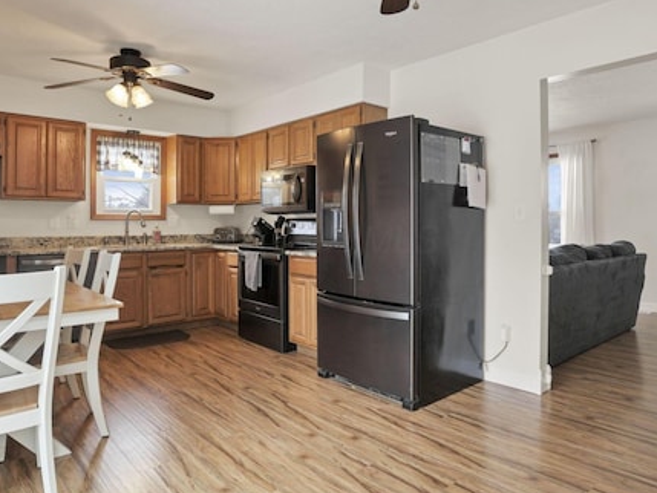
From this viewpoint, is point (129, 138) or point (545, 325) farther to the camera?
point (129, 138)

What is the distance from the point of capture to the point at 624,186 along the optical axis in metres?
6.17

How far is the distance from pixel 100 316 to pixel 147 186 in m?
3.80

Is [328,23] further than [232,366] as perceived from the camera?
No

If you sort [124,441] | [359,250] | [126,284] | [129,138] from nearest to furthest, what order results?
[124,441]
[359,250]
[126,284]
[129,138]

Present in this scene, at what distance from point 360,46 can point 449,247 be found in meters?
1.66

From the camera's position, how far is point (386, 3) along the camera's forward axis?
2140 millimetres

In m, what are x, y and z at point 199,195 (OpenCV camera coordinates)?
(-1.47, -0.59, 5.55)

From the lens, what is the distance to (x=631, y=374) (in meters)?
3.53

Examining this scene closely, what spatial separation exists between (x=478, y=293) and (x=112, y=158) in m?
4.18

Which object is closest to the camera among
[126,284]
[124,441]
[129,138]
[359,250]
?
[124,441]

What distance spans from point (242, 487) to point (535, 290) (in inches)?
86.4

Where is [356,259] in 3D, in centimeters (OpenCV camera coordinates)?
(19, 9, 320)

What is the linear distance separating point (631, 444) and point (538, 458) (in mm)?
548

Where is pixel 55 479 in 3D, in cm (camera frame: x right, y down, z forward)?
(-113, 97, 204)

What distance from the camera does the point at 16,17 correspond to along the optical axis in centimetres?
314

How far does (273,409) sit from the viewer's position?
2953 millimetres

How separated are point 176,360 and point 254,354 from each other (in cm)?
64

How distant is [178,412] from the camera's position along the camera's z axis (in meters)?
2.91

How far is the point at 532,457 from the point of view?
2.32 meters

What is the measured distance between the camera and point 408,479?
214 cm

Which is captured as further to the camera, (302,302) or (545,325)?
(302,302)

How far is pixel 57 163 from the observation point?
184 inches
